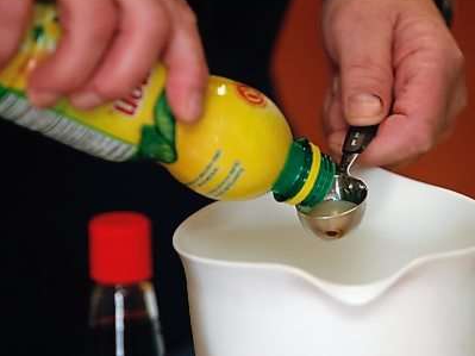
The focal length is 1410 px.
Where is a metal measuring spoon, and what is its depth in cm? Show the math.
Pixel: (341, 193)
Opposite edges: (323, 238), (367, 126)
Span in the image = √((367 - 323)² + (238 - 126)²) = 120 px
True span ≈ 6.7 cm
Distance = focal length × true span / span in the image = 1410 × 6.7 / 120 = 78.7 cm
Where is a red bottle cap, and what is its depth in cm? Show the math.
Pixel: (119, 248)
Opposite edges: (118, 212), (122, 283)
Span in the image = √((122 - 118)² + (283 - 212)²) = 71 px
True span ≈ 3.4 cm
Distance = focal length × true span / span in the image = 1410 × 3.4 / 71 = 67.5 cm
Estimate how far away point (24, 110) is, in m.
0.66
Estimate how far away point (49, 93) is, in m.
0.64
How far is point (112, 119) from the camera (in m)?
0.68
